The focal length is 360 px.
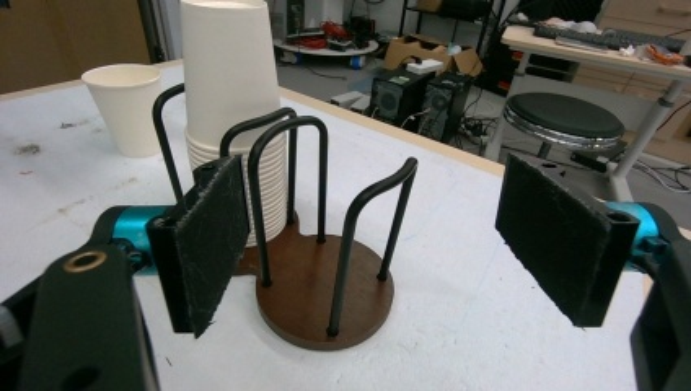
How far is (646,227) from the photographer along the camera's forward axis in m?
0.074

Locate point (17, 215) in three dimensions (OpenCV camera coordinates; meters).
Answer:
(-0.302, 0.019, 0.324)

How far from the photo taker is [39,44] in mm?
1520

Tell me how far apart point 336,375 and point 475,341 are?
0.345 feet

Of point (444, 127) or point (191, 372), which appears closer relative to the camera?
point (191, 372)

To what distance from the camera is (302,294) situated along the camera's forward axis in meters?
0.266

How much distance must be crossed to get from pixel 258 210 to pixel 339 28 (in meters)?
3.367

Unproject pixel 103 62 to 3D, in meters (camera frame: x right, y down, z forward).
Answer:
(-1.200, -0.656, 1.744)

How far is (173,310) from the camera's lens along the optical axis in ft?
0.243

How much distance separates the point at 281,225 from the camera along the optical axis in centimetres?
31.5

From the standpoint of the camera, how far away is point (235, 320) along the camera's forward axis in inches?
10.08

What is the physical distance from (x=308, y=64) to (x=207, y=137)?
10.122ft

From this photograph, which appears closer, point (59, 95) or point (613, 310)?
point (613, 310)

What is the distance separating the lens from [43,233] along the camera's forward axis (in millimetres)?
309

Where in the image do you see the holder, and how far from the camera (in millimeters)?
(321,294), 268 millimeters

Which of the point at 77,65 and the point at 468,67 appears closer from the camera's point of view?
the point at 77,65

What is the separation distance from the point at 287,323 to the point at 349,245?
0.091 metres

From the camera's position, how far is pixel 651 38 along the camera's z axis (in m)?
1.271
